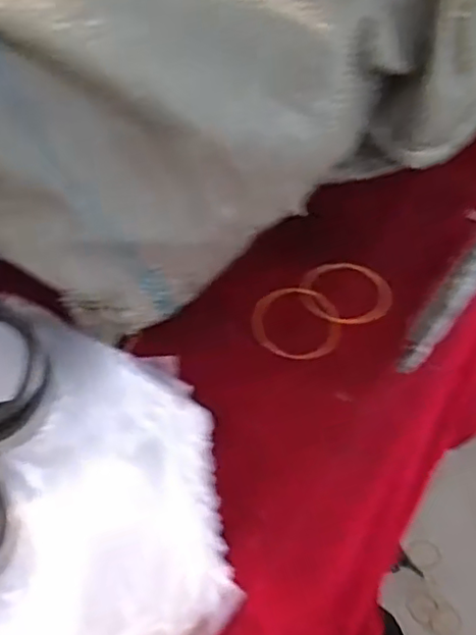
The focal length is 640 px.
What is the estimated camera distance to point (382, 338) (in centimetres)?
37.3

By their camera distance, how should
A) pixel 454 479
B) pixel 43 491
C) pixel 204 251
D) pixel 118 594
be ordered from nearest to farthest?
pixel 118 594, pixel 43 491, pixel 204 251, pixel 454 479

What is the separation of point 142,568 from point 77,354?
0.431 ft

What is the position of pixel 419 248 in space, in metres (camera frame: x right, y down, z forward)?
(0.113, -0.042, 0.405)

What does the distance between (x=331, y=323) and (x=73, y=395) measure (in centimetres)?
15.6

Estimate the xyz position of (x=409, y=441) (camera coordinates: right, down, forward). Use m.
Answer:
(0.097, 0.071, 0.358)

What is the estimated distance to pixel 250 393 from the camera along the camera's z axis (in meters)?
0.36

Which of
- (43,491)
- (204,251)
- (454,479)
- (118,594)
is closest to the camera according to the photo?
(118,594)

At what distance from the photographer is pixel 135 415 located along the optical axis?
34.2cm

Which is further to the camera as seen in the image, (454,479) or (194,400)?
(454,479)

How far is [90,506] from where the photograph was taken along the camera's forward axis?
313 mm

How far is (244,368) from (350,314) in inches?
2.90

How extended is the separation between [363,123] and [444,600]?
81.9cm

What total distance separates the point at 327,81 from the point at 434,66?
0.07 metres

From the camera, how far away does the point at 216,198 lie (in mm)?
329

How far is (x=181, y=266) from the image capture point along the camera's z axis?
353 mm

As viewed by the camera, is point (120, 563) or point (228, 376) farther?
point (228, 376)

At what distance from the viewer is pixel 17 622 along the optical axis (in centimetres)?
28.3

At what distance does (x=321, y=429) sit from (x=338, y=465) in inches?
0.84

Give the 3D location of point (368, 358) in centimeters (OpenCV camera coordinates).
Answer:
(7.5, 2.4, 36.6)

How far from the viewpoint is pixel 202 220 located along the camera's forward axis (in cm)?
33.6

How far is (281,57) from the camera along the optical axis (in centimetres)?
30.9
